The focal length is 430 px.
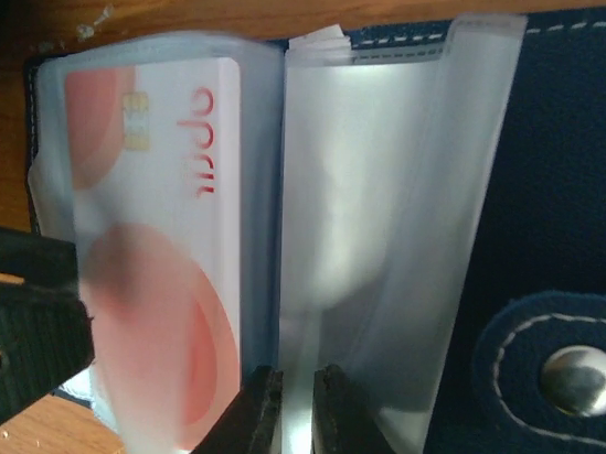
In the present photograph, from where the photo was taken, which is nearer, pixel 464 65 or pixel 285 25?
pixel 464 65

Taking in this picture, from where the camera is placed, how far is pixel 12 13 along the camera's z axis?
0.420 ft

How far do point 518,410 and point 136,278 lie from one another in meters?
0.083

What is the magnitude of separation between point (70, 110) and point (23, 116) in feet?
0.162

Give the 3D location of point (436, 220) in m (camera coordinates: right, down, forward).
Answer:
(0.024, -0.001, 0.077)

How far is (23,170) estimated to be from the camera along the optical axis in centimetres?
13.4

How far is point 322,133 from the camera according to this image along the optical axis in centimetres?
8.3

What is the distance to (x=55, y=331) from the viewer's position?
0.260 ft

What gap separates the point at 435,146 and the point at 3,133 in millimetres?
135

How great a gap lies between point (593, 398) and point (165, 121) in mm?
93

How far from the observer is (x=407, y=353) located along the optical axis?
8.4cm

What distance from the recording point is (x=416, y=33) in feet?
0.249

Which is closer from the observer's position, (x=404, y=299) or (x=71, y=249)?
(x=404, y=299)

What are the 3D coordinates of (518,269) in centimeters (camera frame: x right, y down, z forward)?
(3.9, 0.8, 7.8)

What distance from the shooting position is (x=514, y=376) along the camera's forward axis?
0.080 metres

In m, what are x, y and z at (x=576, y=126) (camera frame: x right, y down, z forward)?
(0.045, -0.017, 0.071)

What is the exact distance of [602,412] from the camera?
0.073 meters

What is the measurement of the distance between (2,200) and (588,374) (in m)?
0.166

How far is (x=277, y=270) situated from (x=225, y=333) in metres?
0.017

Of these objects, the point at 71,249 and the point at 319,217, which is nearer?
the point at 319,217

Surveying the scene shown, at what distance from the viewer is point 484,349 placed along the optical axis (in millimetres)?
81
